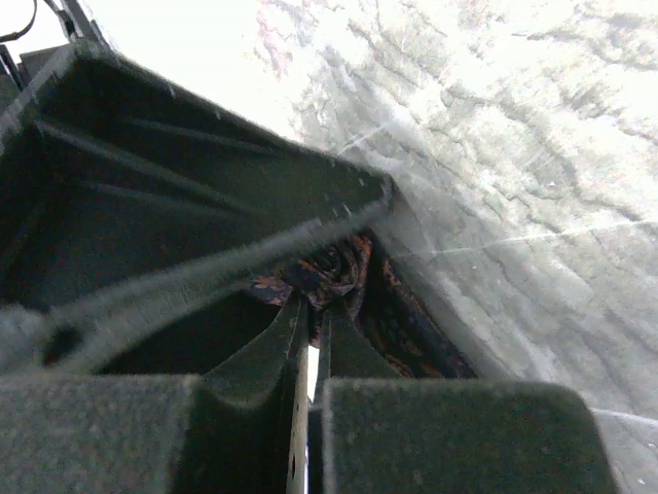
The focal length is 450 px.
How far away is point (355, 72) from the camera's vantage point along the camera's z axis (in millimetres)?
114

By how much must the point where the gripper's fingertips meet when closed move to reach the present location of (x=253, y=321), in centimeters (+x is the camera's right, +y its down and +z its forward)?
(-2.3, 0.8, 0.4)

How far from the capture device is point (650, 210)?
66mm

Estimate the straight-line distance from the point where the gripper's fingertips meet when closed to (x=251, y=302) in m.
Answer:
0.024

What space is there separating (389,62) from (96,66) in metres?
0.067

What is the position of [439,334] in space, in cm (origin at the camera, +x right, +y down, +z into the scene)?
(3.1, 2.5, 12.6)

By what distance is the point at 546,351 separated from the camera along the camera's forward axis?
96 millimetres

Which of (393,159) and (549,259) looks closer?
(549,259)

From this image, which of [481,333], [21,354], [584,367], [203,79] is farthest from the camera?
[203,79]

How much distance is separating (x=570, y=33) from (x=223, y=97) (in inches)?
6.47

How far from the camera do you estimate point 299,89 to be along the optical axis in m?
0.140

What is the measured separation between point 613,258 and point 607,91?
28 mm

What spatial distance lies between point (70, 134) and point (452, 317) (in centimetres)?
10.1

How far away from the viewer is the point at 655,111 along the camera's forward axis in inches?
2.37

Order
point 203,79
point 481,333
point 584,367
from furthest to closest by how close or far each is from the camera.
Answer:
point 203,79 → point 481,333 → point 584,367

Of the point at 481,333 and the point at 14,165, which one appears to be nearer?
the point at 14,165

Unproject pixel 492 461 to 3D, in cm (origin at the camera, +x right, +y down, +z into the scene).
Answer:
(1.1, 1.4, 2.9)

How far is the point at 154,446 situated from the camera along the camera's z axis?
30 millimetres

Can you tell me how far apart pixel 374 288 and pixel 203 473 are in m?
0.103

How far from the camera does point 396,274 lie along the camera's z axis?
13.4 centimetres

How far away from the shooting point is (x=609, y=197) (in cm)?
7.1

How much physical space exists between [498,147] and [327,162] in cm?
4.5

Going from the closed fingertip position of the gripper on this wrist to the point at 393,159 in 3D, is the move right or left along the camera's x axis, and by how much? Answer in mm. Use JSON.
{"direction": "right", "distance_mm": 20}

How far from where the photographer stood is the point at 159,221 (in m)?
0.098

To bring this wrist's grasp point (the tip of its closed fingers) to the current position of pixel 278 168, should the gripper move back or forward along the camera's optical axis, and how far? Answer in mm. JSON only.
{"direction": "back", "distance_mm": 38}

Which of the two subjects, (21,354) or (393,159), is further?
(393,159)

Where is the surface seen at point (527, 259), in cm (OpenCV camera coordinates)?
(4.1, 0.3, 9.0)
